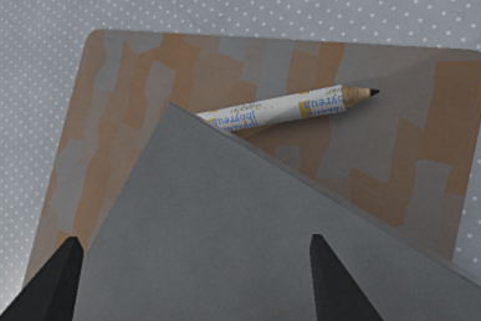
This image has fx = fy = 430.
Operator: Fingertips to the point at <131, 258>, what's the distance? Tell me briefly.
Robot: Close to 8.5 cm.
Operator: Measure the sideways offset of the box at pixel <239, 310> from the jaws. Tell me briefly.
Robot: That's 1.4 cm to the right.
Operator: What's the remaining forward stroke to the marker at pixel <288, 107>? Tell me briefly.
Robot: Roughly 13.0 cm.
Operator: Check whether the end effector's approach axis comes within 5 cm of the marker at pixel <288, 107>.
Robot: No
Operator: Under 30 cm from my fingertips to the point at <464, 237>?
Robot: Yes
Operator: How deep is the box at pixel <239, 310> relative to the fingertips, in the gripper's pointing direction? Tell me briefly.
Robot: Something like 0.5 cm.
